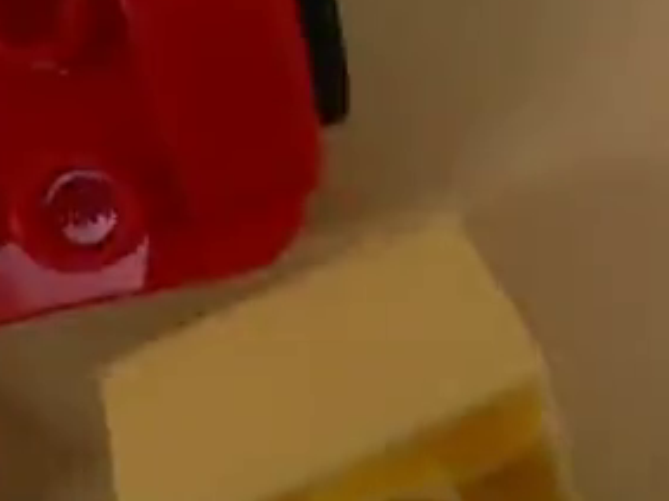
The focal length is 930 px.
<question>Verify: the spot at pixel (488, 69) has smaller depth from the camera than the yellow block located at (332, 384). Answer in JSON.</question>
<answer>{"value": false}</answer>
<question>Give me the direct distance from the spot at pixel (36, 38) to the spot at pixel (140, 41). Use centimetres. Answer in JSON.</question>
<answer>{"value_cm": 0.9}</answer>
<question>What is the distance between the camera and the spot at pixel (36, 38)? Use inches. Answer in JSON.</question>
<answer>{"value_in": 2.8}</answer>
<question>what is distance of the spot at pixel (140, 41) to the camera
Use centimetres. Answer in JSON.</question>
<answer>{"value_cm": 6.9}</answer>
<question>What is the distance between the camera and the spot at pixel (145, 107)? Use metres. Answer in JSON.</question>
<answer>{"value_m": 0.073}</answer>
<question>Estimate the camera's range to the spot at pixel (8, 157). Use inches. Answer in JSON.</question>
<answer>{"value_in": 2.9}</answer>
